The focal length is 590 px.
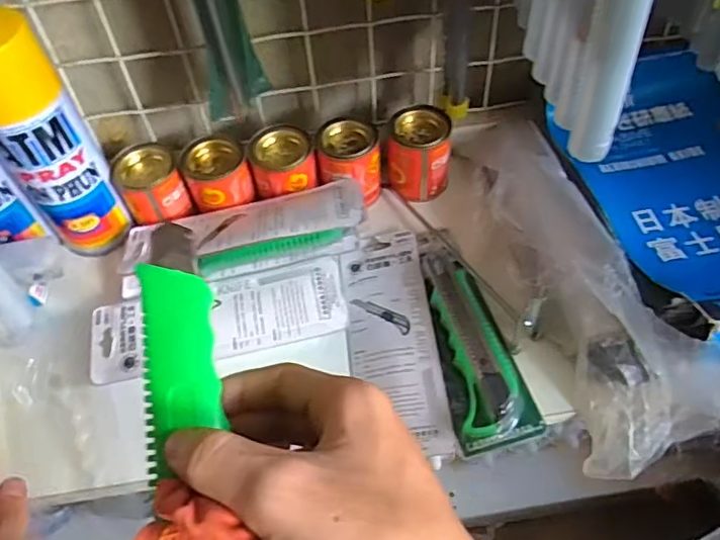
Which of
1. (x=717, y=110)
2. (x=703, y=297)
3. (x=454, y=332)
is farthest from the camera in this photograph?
(x=717, y=110)

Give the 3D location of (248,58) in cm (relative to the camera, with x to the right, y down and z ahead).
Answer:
(-8.6, -16.2, 45.3)

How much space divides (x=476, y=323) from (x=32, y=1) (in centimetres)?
41.6

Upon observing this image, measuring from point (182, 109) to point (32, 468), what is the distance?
42.5 centimetres

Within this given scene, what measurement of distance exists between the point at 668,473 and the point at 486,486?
0.19 meters

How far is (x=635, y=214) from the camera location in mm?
455

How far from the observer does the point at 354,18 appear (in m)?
0.51

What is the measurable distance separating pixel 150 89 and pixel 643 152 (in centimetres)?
43.2

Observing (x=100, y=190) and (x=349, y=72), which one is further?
(x=349, y=72)

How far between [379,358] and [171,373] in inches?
9.09

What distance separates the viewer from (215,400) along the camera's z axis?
245 mm

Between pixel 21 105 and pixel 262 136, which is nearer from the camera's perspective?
pixel 21 105

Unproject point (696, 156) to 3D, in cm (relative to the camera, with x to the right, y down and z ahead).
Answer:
(27.9, -9.4, 49.0)

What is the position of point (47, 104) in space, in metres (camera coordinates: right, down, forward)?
(-0.220, -0.116, 0.416)

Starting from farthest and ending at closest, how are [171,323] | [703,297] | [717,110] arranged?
1. [717,110]
2. [703,297]
3. [171,323]

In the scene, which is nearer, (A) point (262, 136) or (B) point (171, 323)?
(B) point (171, 323)

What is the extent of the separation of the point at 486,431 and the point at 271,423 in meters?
0.20

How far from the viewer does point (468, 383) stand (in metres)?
0.42

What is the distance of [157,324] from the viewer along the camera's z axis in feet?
0.81

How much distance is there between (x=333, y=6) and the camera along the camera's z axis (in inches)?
19.85

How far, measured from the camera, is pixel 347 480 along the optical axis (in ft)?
0.62

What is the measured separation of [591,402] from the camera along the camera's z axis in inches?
16.26

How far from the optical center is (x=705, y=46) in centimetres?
39.8
